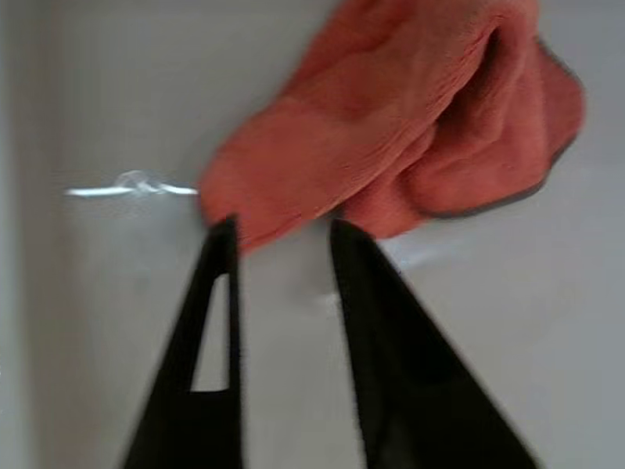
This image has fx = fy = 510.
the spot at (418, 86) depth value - 0.18 m
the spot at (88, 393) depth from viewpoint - 0.19 m
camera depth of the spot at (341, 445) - 0.22 m
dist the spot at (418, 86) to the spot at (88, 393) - 0.17 m
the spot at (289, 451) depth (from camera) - 0.21 m
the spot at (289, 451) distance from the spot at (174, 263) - 0.09 m
